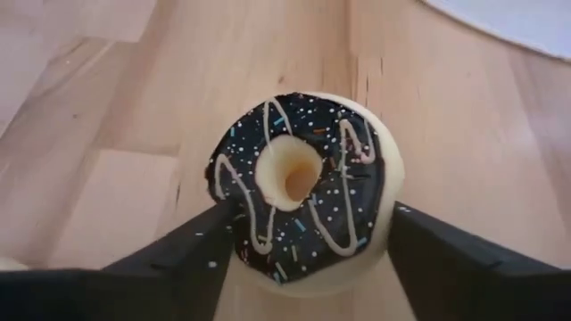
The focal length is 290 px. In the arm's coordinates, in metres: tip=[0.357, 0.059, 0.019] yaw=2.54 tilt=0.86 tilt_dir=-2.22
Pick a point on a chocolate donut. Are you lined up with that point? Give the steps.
Chocolate donut: at (304, 160)
Going straight down, the gripper lands at: (311, 212)
Error right in the picture ≈ -0.003 m
Error up in the picture ≈ 0.015 m
Picture right, in the arm's axes = (cos(yaw), sin(yaw)) = (cos(2.54), sin(2.54)) = (-0.824, 0.566)
Picture up, in the arm's axes = (-sin(yaw), cos(yaw)) = (-0.566, -0.824)
Move = error right * picture right + error up * picture up = -0.003 * (-0.824, 0.566) + 0.015 * (-0.566, -0.824) = (-0.006, -0.014) m
New position = tip + move = (0.357, 0.059) + (-0.006, -0.014) = (0.351, 0.045) m
Distance to move = sqrt((-0.006)^2 + (-0.014)^2) = 0.015 m
Lined up (within 0.02 m)? 0.015 < 0.02, so yes
